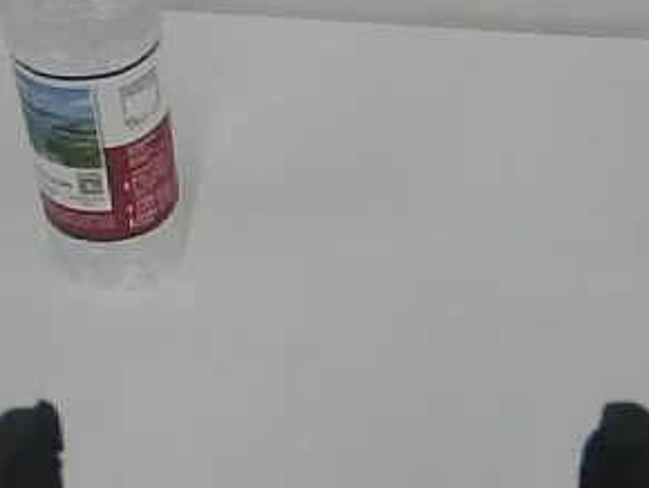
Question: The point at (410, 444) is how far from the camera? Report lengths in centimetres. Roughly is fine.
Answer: 46 cm

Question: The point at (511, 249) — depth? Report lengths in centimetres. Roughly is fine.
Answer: 54 cm

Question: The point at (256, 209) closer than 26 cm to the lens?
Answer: no

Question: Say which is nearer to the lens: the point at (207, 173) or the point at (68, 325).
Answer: the point at (68, 325)

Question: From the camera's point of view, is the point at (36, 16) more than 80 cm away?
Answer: no

